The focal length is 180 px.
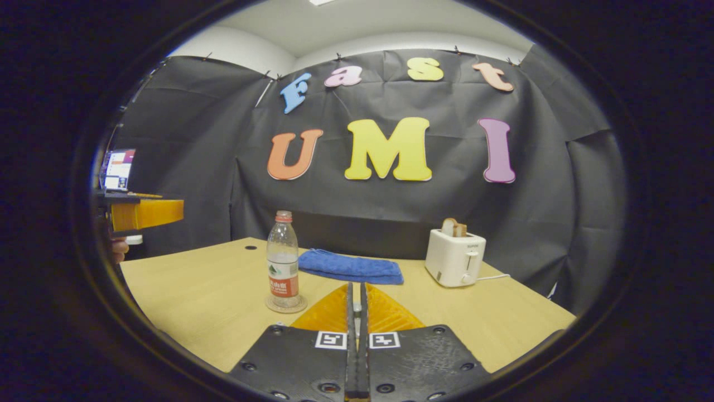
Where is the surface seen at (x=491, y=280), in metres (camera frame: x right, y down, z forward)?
(0.464, 0.239, 0.461)

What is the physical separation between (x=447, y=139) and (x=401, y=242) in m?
0.53

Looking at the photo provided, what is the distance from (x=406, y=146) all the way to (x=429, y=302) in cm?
65.3

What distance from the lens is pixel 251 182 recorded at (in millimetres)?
928

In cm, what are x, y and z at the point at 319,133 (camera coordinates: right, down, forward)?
(-16.8, -47.3, 81.4)

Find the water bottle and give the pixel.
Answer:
[282,259]

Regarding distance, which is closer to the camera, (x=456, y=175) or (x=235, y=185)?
(x=456, y=175)

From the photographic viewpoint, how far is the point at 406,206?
72.3 cm

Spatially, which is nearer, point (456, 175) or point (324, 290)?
point (324, 290)

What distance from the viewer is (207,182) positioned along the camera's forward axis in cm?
78.0

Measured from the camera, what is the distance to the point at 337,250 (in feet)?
2.84

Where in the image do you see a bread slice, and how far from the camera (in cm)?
[450, 226], 55.6 cm

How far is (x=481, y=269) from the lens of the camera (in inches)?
22.65

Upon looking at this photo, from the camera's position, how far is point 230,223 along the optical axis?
0.97 metres

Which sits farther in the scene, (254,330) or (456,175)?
(456,175)

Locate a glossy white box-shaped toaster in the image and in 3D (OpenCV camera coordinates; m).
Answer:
(454,258), at (0.281, 0.126, 0.447)

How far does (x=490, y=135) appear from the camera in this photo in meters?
0.54

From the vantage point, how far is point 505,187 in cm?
55.8

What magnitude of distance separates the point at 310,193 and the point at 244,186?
0.48 metres

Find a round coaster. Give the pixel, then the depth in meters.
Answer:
[285, 305], 0.336 meters

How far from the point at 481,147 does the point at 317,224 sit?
832 millimetres
